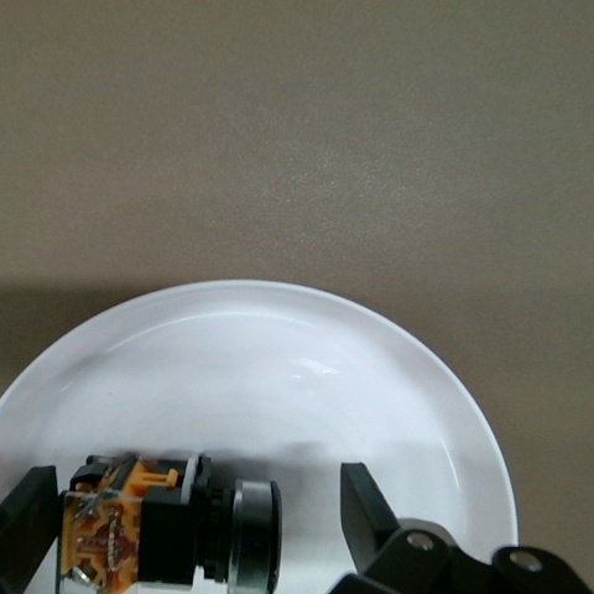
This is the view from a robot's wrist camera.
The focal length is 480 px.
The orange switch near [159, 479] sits 1.9 cm from the gripper's fingertips.
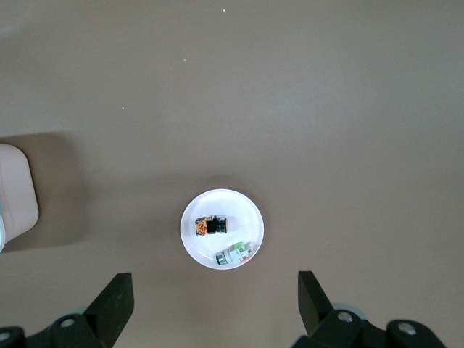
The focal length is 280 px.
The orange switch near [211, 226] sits 44.4 cm from the gripper's fingertips.
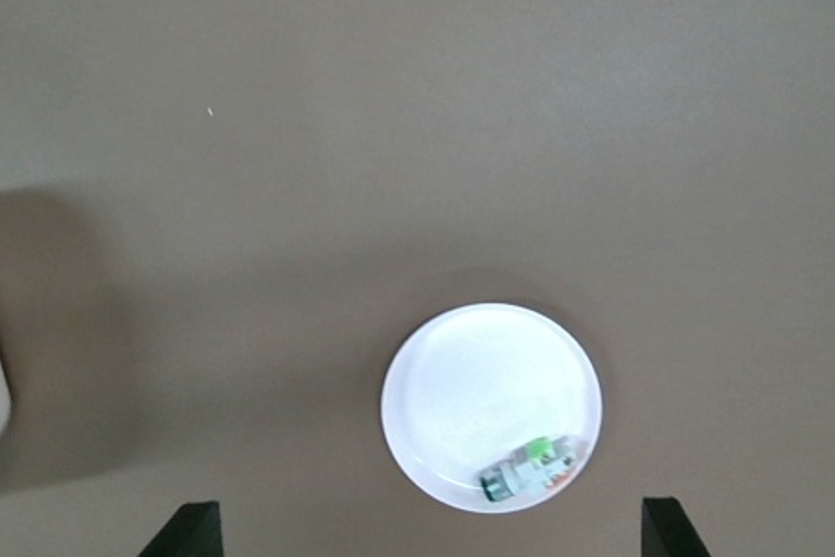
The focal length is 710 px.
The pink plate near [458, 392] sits 44.9 cm from the gripper's fingertips.
